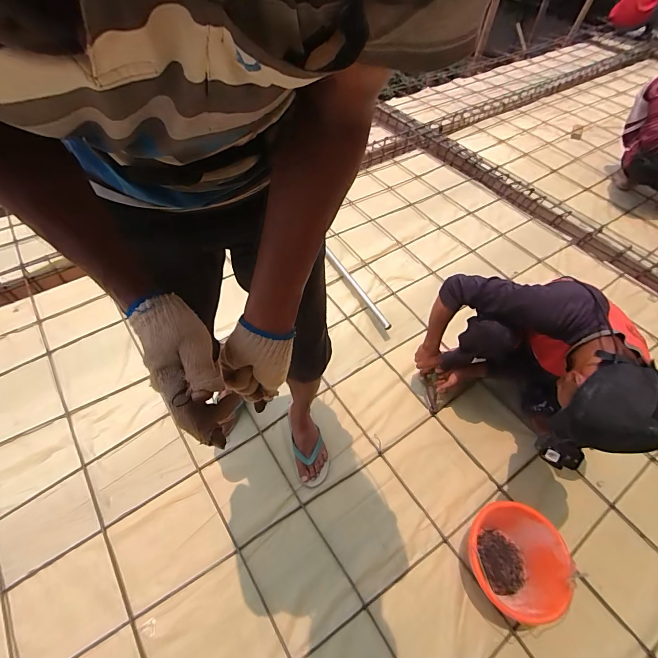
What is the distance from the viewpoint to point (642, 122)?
1.589 meters

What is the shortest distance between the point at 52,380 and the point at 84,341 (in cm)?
16.5

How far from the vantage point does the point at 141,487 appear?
3.387 feet

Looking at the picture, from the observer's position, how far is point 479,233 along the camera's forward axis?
1.715m

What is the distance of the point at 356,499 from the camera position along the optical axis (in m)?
1.037

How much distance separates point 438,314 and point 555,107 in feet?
6.926

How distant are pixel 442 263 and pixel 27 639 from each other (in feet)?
5.789

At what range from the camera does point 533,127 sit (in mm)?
2105

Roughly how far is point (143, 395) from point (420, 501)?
0.962m

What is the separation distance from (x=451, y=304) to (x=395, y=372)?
38.3 cm

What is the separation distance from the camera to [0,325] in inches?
52.90

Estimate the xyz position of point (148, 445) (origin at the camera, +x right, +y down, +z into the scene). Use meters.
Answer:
(-0.572, 0.369, 1.105)

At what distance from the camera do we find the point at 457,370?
1170 mm

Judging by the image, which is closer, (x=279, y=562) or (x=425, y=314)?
(x=279, y=562)

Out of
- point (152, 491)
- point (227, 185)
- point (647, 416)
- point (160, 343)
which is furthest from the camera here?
point (152, 491)

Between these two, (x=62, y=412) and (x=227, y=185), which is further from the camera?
(x=62, y=412)

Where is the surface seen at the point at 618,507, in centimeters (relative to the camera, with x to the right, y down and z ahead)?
(84.9, 52.2, 101.9)

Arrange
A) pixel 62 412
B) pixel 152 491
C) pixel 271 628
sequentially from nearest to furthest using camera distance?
pixel 271 628, pixel 152 491, pixel 62 412

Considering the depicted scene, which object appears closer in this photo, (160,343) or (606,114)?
(160,343)

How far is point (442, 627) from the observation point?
0.863 meters

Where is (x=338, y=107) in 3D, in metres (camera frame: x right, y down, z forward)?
(0.009, -0.205, 0.325)

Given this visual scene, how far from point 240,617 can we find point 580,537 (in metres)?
0.932

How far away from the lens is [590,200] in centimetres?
178.2
